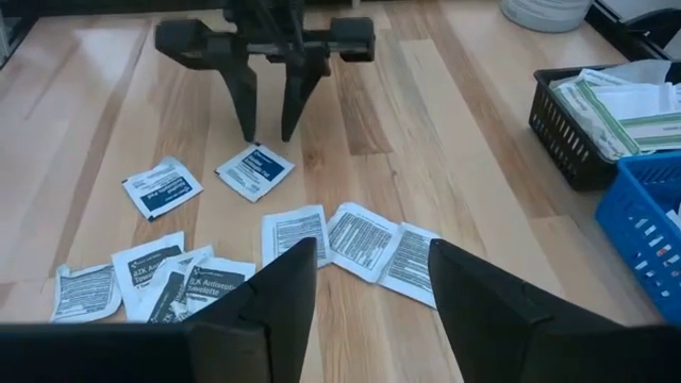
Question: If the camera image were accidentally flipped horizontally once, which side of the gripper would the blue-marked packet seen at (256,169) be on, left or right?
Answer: right

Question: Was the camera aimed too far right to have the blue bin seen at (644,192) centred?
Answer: no

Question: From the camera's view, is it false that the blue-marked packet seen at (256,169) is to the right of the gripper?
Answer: yes

